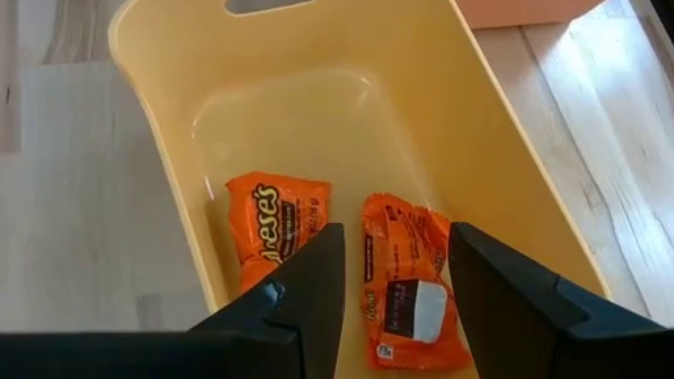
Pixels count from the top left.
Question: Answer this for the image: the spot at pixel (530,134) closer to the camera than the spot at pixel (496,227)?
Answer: No.

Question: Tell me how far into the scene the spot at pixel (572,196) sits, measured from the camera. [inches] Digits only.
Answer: 10.3

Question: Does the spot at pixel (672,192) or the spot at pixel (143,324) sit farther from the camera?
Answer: spot at pixel (672,192)

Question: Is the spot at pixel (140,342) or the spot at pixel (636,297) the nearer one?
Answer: spot at pixel (140,342)

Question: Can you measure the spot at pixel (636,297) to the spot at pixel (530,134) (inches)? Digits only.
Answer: 4.6

